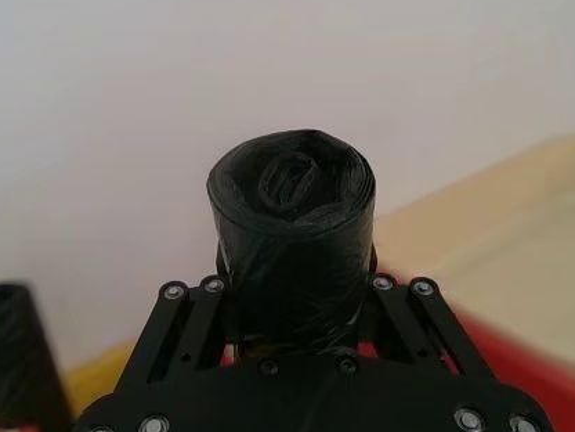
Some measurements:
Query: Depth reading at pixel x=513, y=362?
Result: 0.33 m
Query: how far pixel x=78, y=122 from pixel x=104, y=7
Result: 0.07 m
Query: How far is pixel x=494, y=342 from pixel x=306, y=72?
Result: 0.23 m
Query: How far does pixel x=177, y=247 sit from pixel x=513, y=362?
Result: 0.23 m
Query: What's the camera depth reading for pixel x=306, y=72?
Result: 0.40 m
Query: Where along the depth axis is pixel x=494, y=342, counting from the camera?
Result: 0.35 m
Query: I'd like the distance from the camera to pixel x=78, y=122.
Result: 0.32 m
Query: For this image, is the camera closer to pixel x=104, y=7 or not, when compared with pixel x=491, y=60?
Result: Yes
